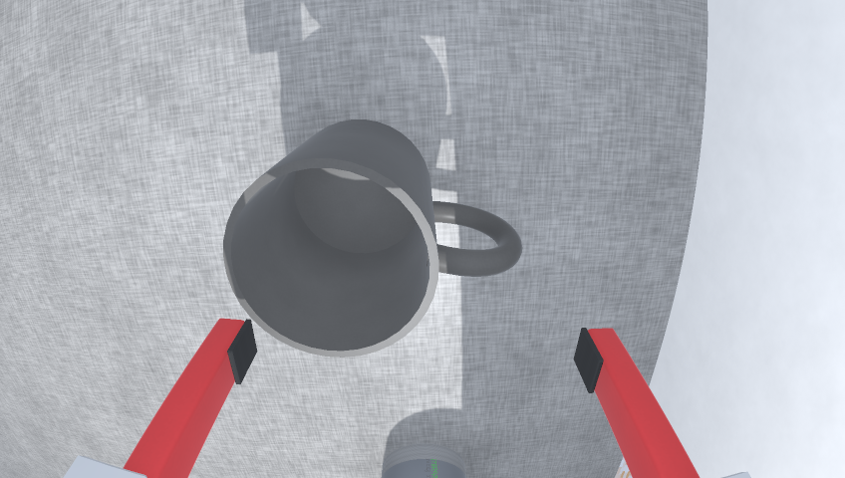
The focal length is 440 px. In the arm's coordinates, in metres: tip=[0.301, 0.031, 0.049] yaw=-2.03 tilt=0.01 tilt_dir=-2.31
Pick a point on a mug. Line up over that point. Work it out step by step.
Mug: pixel (350, 242)
Going straight down, the gripper lands at: (415, 312)
Error right in the picture ≈ -0.034 m
Error up in the picture ≈ -0.011 m (measured parallel to the ground, though from here the point appears above the landing spot)
Picture right, in the arm's axes = (cos(yaw), sin(yaw)) = (cos(-2.03), sin(-2.03)) = (-0.443, -0.896)
Picture up, in the arm's axes = (-sin(yaw), cos(yaw)) = (0.896, -0.443)
Move = error right × picture right + error up × picture up = -0.034 × (-0.443, -0.896) + (-0.011) × (0.896, -0.443) = (0.005, 0.035) m
New position = tip + move = (0.301, 0.031) + (0.005, 0.035) = (0.306, 0.066) m
Distance to move = √(0.005² + 0.035²) = 0.035 m
Already lined up (within 0.02 m)? 0.035 ≥ 0.02, so no
